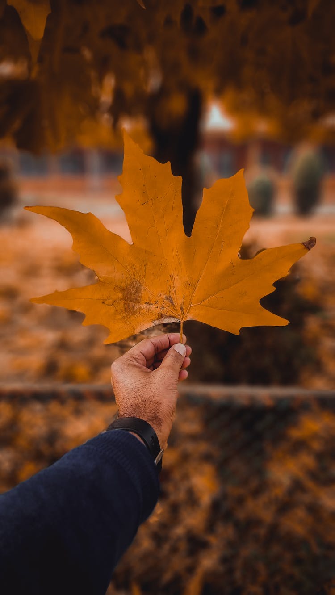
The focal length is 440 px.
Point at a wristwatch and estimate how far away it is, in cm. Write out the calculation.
Pixel: (143, 433)
Edges: (116, 417), (162, 454)
Size in pixels = √((162 − 116)² + (454 − 417)²) = 59 px
Real size ≈ 6.7 cm
Distance = focal length × real size ÷ size in pixels = 440 × 6.7 ÷ 59 = 50.0 cm
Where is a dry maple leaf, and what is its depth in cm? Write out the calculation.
Pixel: (170, 256)
Edges: (28, 209), (290, 266)
Size in pixels = √((290 − 28)² + (266 − 209)²) = 268 px
Real size ≈ 28.5 cm
Distance = focal length × real size ÷ size in pixels = 440 × 28.5 ÷ 268 = 46.8 cm
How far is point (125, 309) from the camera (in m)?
0.483
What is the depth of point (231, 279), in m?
0.470
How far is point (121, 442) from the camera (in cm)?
47.1
